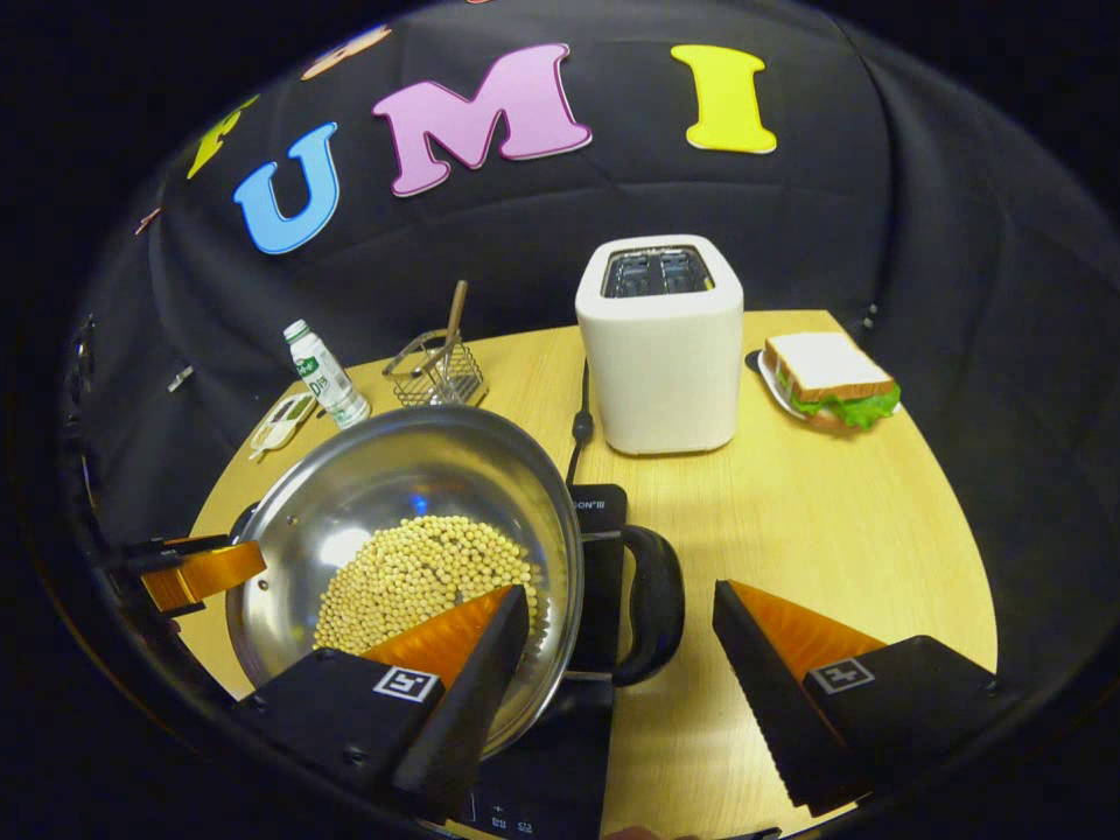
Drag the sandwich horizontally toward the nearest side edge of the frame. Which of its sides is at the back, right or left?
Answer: Left.
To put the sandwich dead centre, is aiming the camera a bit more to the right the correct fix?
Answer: Yes.
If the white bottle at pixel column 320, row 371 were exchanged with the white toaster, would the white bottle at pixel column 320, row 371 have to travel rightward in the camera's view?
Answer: Yes.
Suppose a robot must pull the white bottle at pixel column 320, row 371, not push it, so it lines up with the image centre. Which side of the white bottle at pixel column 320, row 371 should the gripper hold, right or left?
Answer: Right.
